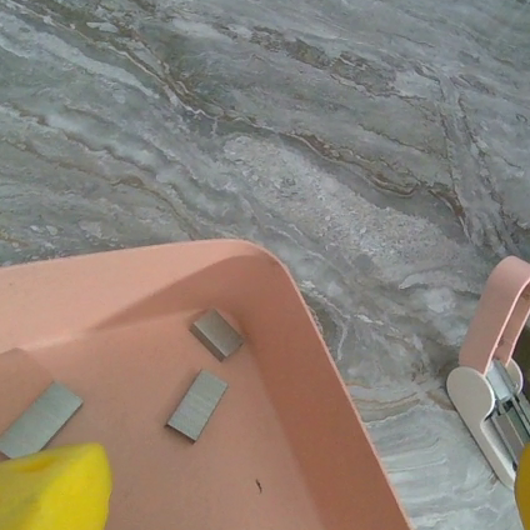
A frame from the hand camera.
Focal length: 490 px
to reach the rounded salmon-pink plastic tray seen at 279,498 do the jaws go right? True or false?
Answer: false
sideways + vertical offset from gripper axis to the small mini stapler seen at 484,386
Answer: Go 8.0 cm right and 6.8 cm down.
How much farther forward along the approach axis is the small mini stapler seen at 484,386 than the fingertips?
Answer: The small mini stapler seen at 484,386: 11.8 cm.
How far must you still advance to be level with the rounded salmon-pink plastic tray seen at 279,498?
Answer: Roughly 6.4 cm.
